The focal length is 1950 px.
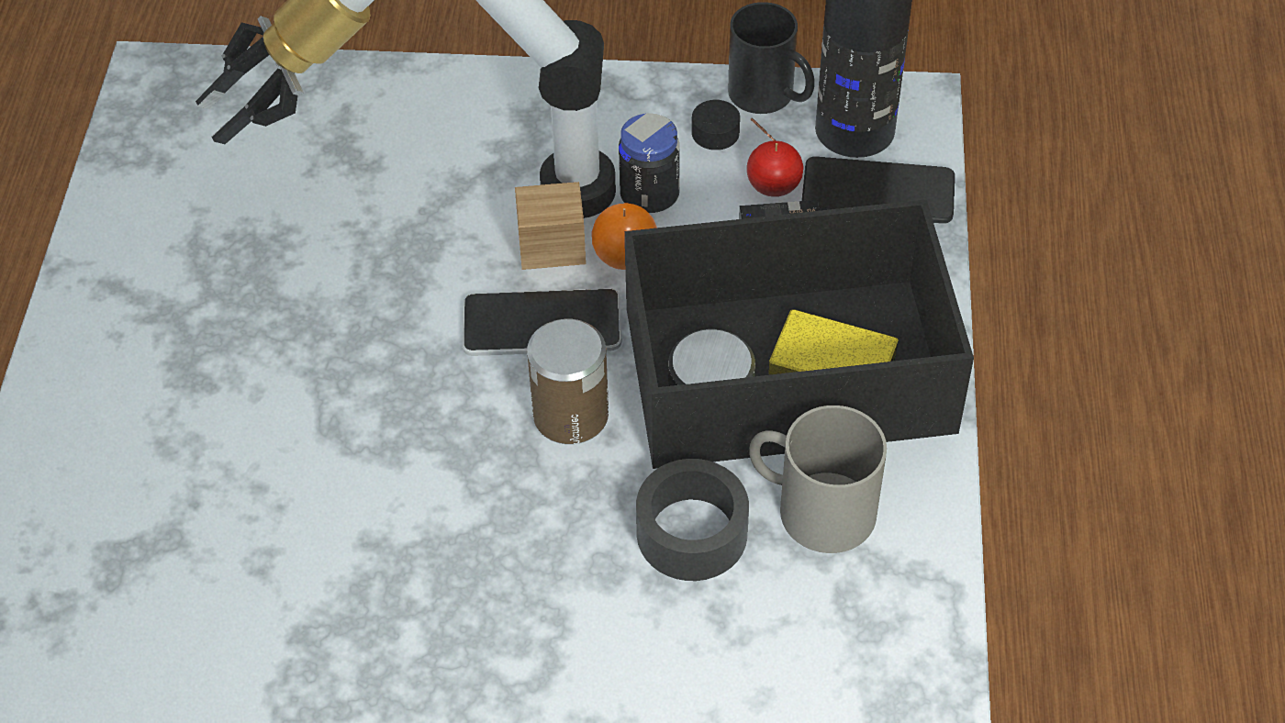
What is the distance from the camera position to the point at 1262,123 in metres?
3.019

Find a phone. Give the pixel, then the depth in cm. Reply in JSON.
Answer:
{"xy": [878, 184], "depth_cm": 208.8}

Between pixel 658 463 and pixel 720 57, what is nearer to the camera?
pixel 658 463

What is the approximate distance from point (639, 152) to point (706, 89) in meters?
0.222

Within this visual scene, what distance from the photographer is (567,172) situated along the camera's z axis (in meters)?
2.041

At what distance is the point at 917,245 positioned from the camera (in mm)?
1957

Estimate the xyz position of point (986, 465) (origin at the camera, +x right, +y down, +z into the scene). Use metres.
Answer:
(0.463, 0.140, 2.632)

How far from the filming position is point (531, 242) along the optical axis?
199.8cm

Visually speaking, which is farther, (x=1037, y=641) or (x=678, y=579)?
(x=1037, y=641)

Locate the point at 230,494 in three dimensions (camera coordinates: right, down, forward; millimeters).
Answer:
(-392, 127, 1863)

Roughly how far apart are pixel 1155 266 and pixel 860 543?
1.200 metres

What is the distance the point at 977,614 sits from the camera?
1774 mm

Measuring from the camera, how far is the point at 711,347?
1918 millimetres

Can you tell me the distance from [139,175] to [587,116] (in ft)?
1.682

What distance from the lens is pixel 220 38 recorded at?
3.161 m

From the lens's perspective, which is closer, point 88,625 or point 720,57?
point 88,625

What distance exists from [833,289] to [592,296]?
248 mm

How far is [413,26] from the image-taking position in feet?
10.414
